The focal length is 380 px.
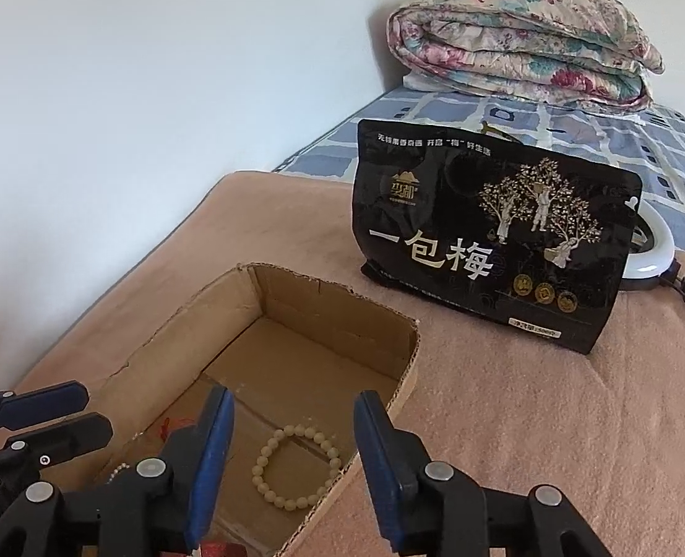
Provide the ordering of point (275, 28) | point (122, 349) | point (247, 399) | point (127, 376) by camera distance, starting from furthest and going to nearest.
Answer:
point (275, 28) > point (122, 349) > point (247, 399) > point (127, 376)

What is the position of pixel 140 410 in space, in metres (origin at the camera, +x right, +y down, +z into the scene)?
(-0.156, 0.104, 0.255)

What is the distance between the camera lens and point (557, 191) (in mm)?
236

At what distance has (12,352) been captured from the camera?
31.4cm

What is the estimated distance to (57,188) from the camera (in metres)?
0.34

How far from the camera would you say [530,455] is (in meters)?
0.22

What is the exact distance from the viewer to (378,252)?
34.3cm

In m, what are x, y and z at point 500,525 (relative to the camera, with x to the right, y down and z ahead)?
(0.036, 0.052, 0.065)

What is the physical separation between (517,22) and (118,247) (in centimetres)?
97.5

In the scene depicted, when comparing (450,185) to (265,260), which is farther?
(265,260)

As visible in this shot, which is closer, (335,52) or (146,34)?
(146,34)

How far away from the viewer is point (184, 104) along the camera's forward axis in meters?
0.47

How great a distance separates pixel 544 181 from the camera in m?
0.24

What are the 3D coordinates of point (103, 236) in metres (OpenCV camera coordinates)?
(-0.296, -0.057, 0.409)

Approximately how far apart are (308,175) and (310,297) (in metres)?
0.37

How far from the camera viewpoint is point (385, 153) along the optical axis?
308mm

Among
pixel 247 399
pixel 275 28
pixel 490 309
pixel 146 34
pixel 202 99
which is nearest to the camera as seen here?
pixel 247 399

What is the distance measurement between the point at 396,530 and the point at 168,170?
1.712 ft

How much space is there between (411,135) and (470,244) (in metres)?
0.10

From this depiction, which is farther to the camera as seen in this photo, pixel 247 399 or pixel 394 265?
pixel 394 265

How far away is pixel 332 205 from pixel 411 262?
193 mm

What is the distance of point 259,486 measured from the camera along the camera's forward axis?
21.9cm

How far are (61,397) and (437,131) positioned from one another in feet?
1.02
